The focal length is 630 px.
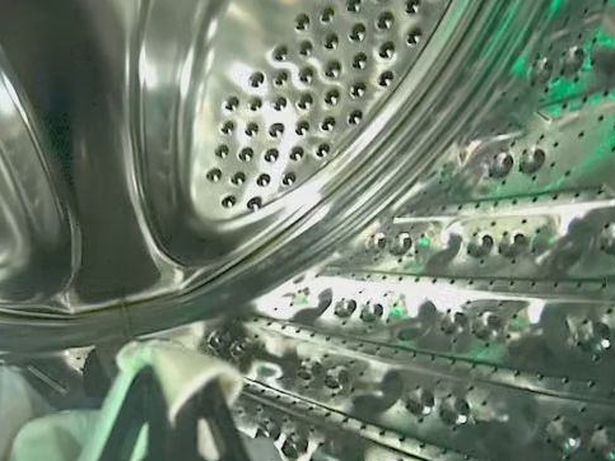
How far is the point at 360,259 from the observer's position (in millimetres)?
374

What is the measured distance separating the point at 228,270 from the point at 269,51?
0.14 meters

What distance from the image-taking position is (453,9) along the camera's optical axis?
0.35m

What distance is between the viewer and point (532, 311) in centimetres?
30.3

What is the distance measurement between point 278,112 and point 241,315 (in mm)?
126

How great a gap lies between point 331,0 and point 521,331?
0.606ft

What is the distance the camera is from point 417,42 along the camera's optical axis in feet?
1.19

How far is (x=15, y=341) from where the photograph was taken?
0.36 meters

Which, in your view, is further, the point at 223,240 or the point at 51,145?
the point at 223,240

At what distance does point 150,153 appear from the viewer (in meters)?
0.33

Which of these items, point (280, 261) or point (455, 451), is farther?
point (280, 261)

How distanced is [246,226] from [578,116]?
184 mm

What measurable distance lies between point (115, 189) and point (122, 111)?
50 millimetres

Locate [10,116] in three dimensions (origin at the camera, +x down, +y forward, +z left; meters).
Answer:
(-0.058, 0.297, 0.147)

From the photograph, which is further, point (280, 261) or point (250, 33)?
point (280, 261)

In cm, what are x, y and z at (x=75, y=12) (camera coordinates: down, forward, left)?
(-9.9, 27.3, 10.4)

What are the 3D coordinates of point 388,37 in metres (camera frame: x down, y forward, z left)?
(-0.103, 0.355, -0.041)

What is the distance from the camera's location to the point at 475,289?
326 millimetres

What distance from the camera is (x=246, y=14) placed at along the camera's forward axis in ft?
1.02

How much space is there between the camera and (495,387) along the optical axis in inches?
11.72
